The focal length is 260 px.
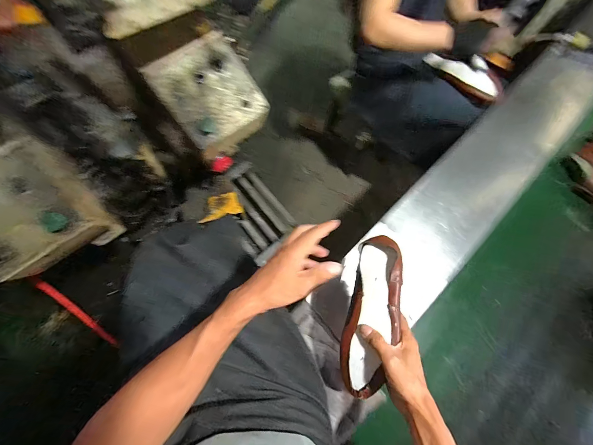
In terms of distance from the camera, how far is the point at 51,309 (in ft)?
3.625

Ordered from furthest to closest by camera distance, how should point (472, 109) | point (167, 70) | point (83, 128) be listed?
point (472, 109), point (83, 128), point (167, 70)

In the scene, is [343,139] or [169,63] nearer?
[169,63]

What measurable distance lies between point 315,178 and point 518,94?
0.988 metres

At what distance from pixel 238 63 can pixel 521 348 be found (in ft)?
3.468

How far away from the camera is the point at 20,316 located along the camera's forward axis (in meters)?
0.922

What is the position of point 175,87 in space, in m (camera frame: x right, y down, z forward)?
(-0.312, -0.349, 0.679)

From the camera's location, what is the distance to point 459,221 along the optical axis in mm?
740

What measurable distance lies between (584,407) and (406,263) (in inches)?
22.55

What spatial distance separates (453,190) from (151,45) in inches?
40.00

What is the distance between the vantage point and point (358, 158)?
141.1cm

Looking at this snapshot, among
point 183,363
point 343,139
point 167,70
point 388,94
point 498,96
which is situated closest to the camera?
point 183,363

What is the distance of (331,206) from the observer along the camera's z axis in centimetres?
156.1

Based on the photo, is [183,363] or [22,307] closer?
[183,363]

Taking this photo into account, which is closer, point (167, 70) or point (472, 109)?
point (167, 70)

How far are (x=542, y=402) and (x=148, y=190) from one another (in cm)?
141.2

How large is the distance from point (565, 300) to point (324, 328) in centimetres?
72.7

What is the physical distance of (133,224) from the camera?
3.610 ft

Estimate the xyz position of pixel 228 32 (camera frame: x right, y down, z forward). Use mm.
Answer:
(-205, -578, 799)

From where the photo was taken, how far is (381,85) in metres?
1.127

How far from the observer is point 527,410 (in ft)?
2.093

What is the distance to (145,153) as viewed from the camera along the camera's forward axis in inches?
37.56

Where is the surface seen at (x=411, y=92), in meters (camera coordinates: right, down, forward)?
(0.476, -0.537, 1.084)
